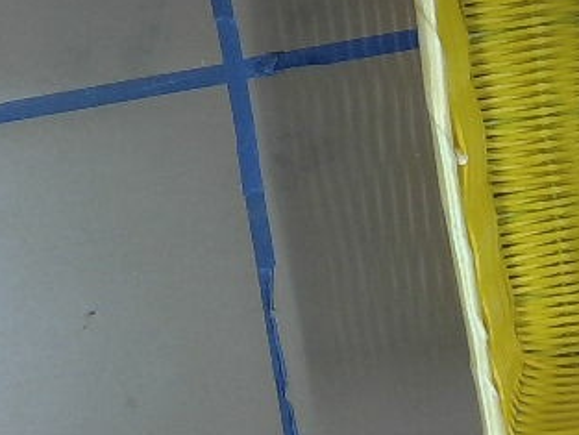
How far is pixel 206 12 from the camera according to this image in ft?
1.323

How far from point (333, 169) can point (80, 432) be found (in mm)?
188

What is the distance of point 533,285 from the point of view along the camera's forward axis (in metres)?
0.434

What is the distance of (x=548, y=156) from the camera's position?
0.422 metres

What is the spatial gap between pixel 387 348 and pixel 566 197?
117 millimetres

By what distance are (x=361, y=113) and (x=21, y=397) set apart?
0.734 feet

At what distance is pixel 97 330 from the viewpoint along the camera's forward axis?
0.432m

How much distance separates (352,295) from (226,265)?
6.6cm

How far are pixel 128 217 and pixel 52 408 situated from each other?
0.353ft

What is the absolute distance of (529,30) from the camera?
0.411 metres

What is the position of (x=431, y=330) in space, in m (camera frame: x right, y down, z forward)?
(0.073, 0.057, 0.449)

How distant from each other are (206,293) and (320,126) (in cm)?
10.1

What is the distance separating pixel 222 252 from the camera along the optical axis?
0.430 meters

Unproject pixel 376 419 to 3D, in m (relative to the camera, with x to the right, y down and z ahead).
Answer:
(0.045, 0.105, 0.457)

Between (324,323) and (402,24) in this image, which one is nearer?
(402,24)

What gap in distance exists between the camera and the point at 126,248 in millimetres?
425

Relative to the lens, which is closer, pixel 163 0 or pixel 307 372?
pixel 163 0

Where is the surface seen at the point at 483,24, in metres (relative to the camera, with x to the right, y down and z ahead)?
(0.092, -0.091, 0.409)

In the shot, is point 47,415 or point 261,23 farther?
point 47,415

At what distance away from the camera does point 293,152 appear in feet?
1.385

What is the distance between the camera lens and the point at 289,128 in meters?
0.419
